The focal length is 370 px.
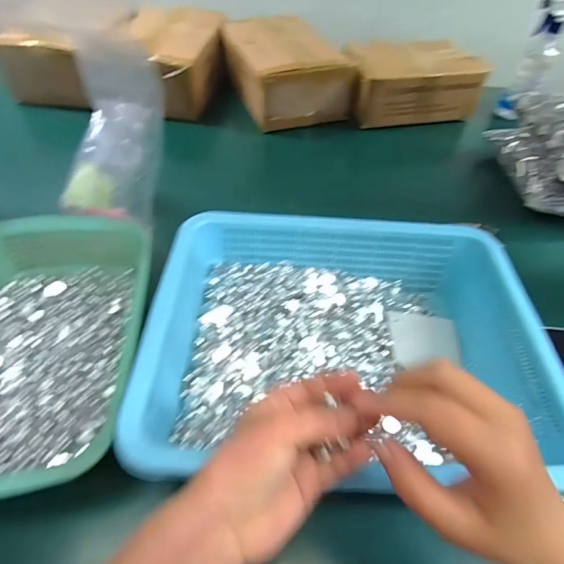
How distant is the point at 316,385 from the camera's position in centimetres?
24.8

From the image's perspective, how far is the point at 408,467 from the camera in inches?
7.57

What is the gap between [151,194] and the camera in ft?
1.759

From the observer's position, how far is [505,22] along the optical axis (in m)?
1.547

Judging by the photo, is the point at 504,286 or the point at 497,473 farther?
the point at 504,286

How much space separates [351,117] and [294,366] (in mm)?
633

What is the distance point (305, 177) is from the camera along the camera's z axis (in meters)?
0.857

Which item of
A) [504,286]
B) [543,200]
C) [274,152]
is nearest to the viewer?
[504,286]

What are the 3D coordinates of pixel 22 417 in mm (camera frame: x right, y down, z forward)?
(-246, 128, 349)

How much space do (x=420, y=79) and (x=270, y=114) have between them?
0.312m

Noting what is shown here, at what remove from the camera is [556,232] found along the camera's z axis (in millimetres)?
628

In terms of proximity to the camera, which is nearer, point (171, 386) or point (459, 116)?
point (171, 386)

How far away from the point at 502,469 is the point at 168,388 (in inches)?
10.62

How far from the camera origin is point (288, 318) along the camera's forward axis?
0.419m

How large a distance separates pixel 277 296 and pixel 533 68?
85.0 centimetres

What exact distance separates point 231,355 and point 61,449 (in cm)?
17.3

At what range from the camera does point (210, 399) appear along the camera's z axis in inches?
14.08

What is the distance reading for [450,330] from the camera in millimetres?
444

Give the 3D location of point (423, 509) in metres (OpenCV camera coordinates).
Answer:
(0.070, 0.113, 0.183)

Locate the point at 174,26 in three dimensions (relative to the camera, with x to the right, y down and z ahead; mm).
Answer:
(-252, -601, 867)

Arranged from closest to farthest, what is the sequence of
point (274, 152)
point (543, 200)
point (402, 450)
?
point (402, 450) → point (543, 200) → point (274, 152)

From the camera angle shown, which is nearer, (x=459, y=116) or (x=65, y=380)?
(x=65, y=380)

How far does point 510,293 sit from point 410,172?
628 millimetres
